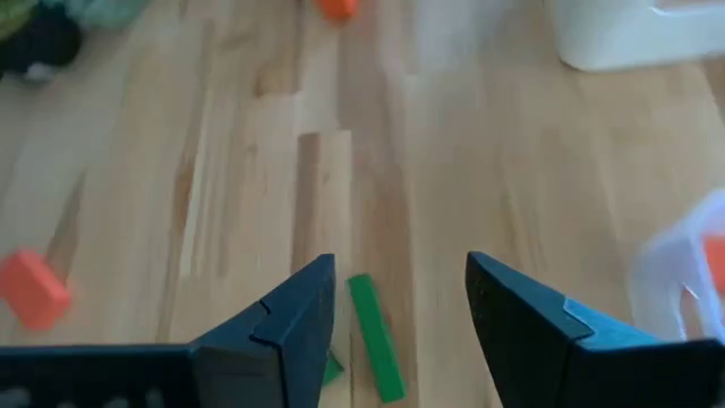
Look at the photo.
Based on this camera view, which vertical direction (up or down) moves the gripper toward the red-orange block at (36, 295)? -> down
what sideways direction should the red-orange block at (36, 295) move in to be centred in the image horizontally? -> right
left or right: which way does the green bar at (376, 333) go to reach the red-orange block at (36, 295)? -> left
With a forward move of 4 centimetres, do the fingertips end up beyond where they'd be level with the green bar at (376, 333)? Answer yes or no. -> no
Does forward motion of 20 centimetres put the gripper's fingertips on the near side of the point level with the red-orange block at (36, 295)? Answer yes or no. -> no
